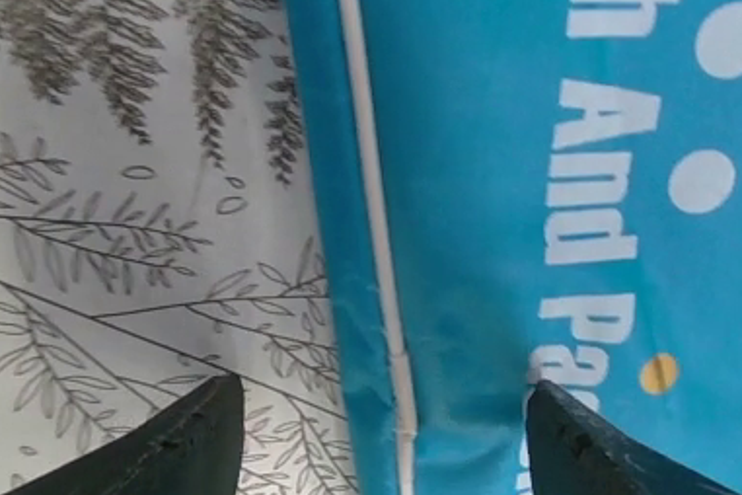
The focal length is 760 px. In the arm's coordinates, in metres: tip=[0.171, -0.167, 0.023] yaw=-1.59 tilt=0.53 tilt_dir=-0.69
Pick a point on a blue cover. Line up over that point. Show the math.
Blue cover: at (692, 71)
Spot straight below the gripper: (380, 396)
Gap right in the image: about 0.049 m
Gap up in the image: about 0.063 m
Image right, in the arm's axes = (cos(yaw), sin(yaw)) = (cos(-1.59), sin(-1.59)) = (-0.019, -1.000)
Image up, in the arm's axes = (-sin(yaw), cos(yaw)) = (1.000, -0.019)
Move = gap right * image right + gap up * image up = 0.049 * (-0.019, -1.000) + 0.063 * (1.000, -0.019) = (0.062, -0.050) m
Target = tip + move = (0.171, -0.167) + (0.062, -0.050) = (0.233, -0.217) m
Length of the move = sqrt(0.062^2 + (-0.050)^2) = 0.080 m
Lined up before moving (within 0.02 m)? 0.080 >= 0.02, so no
